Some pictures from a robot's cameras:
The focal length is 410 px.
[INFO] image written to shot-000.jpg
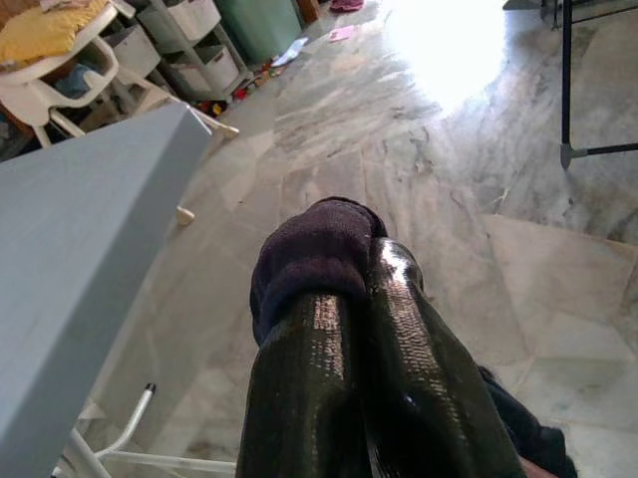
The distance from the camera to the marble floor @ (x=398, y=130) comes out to 143 centimeters.
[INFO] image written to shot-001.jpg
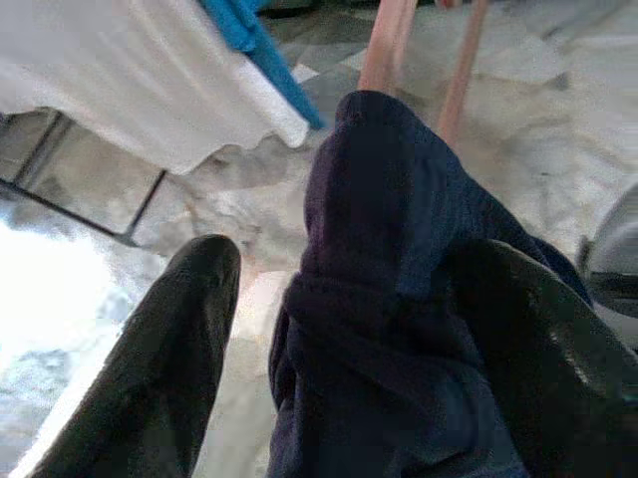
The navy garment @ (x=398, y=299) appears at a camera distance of 9 centimeters.
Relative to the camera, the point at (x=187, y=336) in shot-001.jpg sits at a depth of 7 centimeters.
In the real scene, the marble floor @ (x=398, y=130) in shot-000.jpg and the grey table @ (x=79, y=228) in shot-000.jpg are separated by 123 centimeters, point to point.
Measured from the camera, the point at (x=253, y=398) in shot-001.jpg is 89 centimeters away.
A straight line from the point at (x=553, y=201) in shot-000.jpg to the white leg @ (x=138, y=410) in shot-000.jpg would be 125 centimeters long.
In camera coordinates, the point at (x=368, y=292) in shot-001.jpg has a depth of 8 centimeters.
